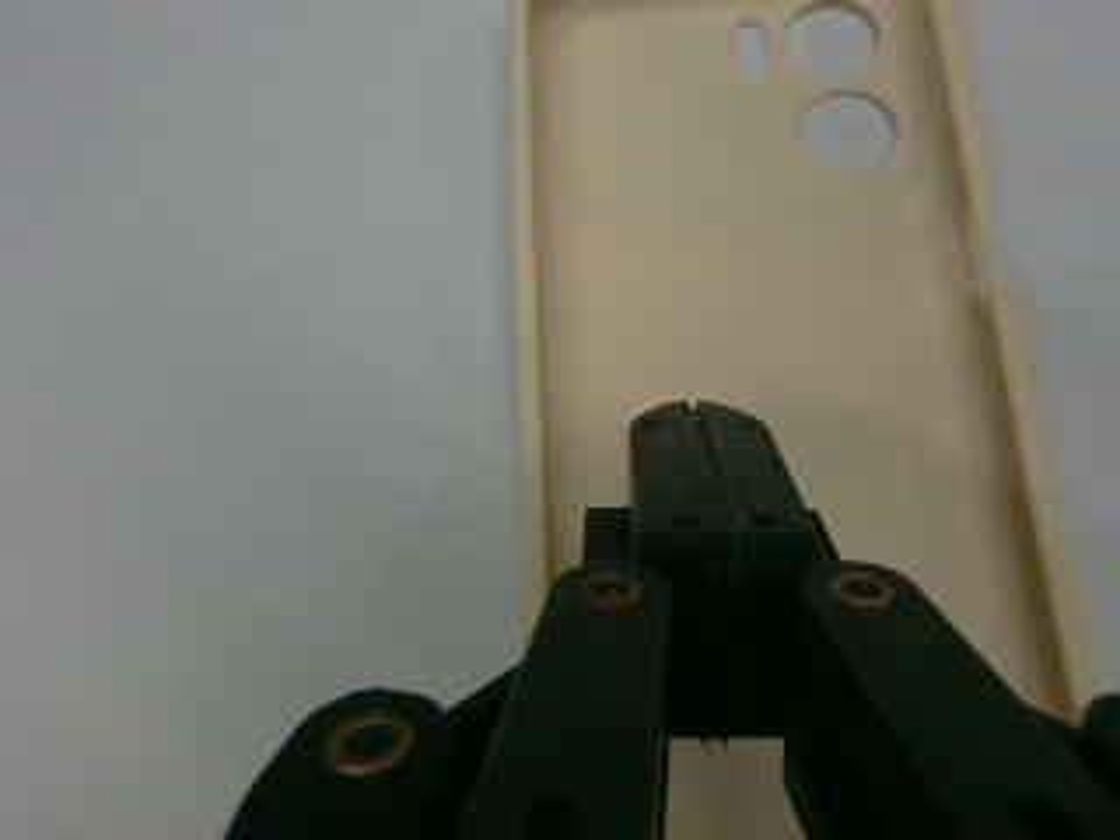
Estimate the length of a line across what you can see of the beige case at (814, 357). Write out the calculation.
True span ≈ 8.6 cm
Endpoints: (518, 364), (1025, 353)
Span in pixels = √((1025 - 518)² + (364 - 353)²) = 507 px
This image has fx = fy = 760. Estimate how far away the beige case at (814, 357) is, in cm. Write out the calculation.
Distance from the camera = focal length · true span / span in pixels = 760 · 8.6 / 507 = 12.9 cm
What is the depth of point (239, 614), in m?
0.125
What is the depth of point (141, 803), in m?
0.118
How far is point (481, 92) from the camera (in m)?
0.150
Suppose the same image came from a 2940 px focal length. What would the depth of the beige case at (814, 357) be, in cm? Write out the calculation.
Distance from the camera = focal length · true span / span in pixels = 2940 · 8.6 / 507 = 49.9 cm
